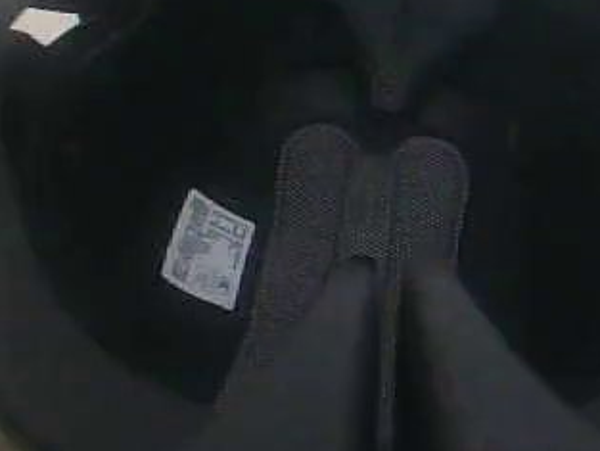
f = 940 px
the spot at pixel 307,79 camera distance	39.8cm
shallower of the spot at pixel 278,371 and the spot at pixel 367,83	the spot at pixel 278,371
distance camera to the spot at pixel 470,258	37.5cm
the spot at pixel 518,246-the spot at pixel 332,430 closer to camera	the spot at pixel 332,430
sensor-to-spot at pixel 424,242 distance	37.6cm
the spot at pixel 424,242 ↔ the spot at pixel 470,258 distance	1.9cm
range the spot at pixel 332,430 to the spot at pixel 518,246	30.9cm
